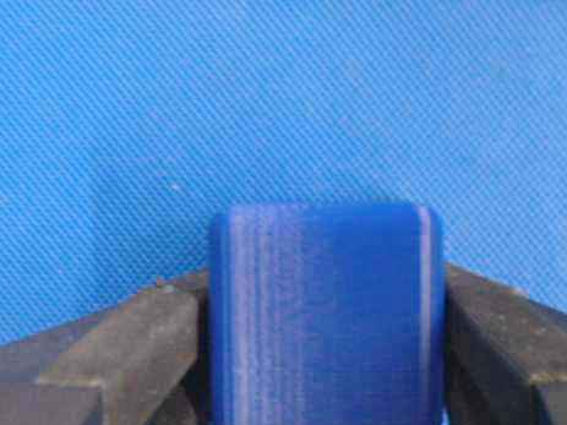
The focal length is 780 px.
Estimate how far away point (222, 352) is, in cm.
12.9
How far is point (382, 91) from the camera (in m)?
0.168
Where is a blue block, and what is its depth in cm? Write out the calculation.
Location: (326, 323)
Endpoints: (209, 327), (443, 323)
Apparent span = √((443 − 209)² + (327 − 323)²) = 234 px
Physical span ≈ 3.9 cm
Distance from the camera = focal length × physical span / apparent span = 780 × 3.9 / 234 = 13.0 cm
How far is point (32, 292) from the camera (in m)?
0.170
